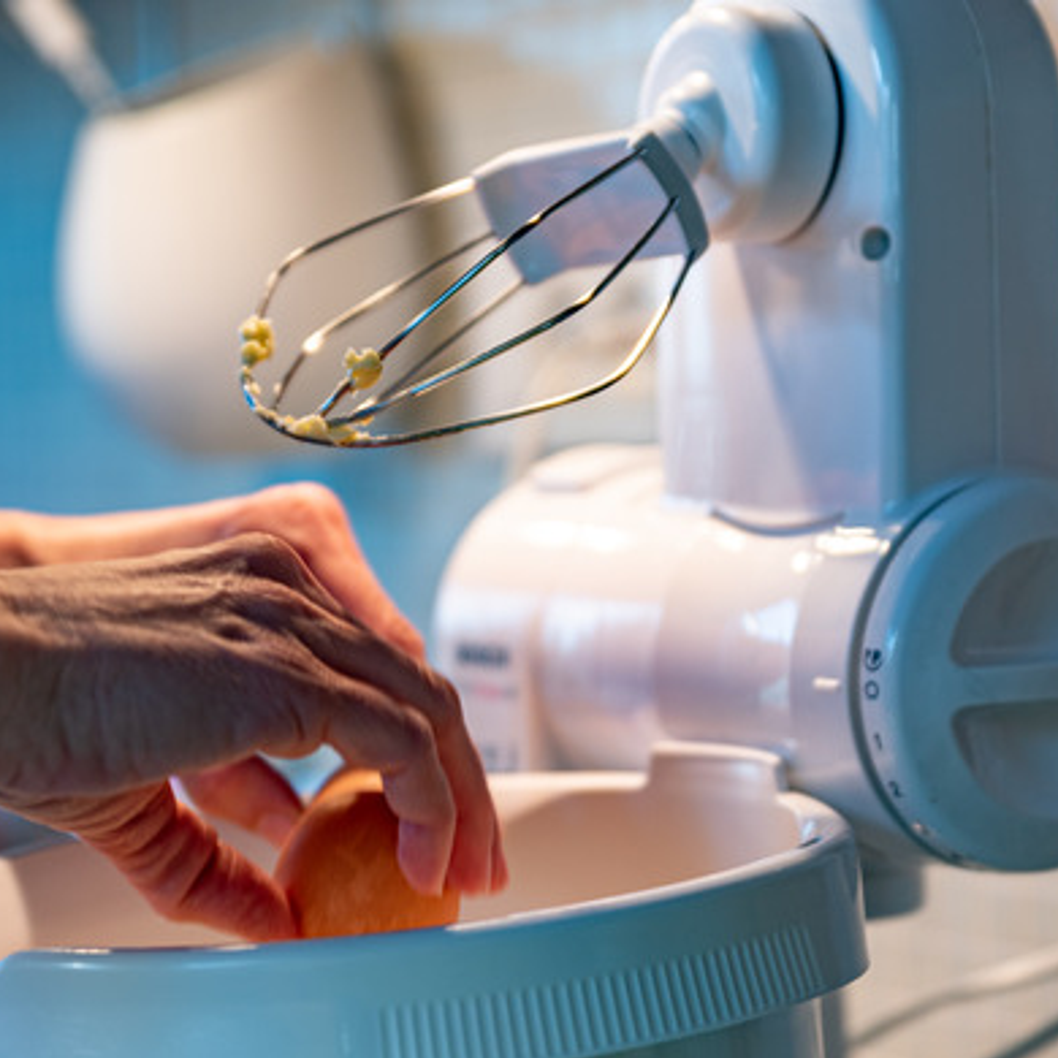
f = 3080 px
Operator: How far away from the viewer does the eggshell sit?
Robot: Looks like 71.6 cm.
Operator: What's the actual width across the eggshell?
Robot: 3.6 cm, roughly.
